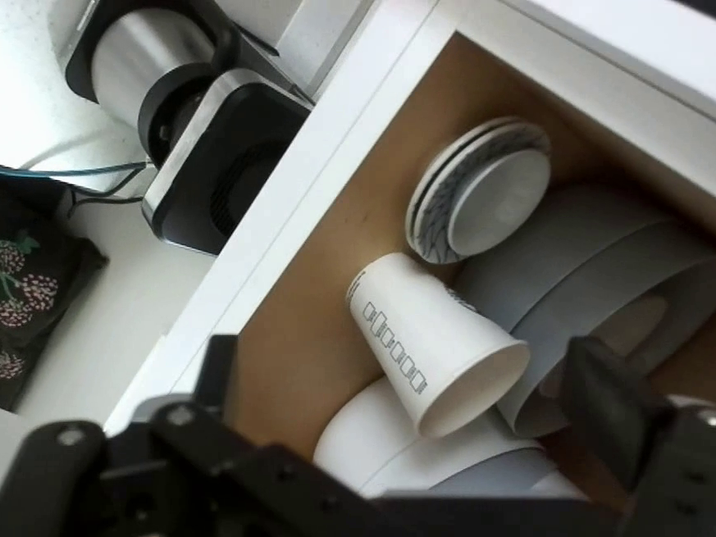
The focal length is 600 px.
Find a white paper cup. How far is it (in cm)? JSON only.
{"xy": [453, 361], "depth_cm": 31.1}
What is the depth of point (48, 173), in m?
0.82
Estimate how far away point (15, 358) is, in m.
1.19
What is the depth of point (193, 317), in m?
0.39
